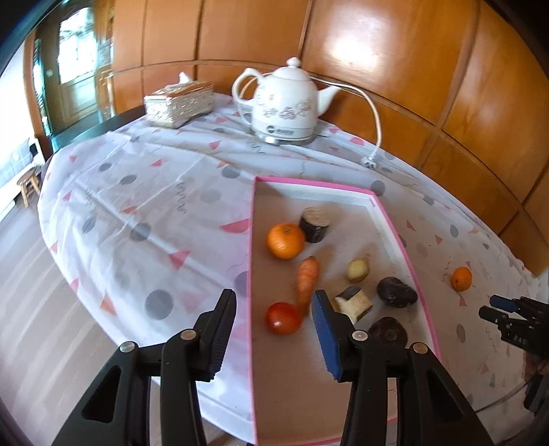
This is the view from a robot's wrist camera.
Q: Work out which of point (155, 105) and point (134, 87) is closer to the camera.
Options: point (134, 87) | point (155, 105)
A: point (155, 105)
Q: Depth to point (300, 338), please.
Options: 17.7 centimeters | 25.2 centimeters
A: 17.7 centimeters
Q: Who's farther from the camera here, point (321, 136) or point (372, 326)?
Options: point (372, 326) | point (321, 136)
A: point (321, 136)
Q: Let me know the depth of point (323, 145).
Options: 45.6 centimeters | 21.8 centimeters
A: 45.6 centimeters
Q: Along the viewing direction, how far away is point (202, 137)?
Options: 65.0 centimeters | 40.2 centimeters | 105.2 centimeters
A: 40.2 centimeters
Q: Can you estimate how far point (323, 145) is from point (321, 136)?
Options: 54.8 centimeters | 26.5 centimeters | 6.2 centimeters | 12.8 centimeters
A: 6.2 centimeters
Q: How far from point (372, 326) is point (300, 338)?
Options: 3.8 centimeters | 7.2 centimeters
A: 7.2 centimeters
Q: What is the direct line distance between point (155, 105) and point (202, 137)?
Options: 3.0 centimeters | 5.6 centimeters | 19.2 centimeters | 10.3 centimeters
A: 19.2 centimeters
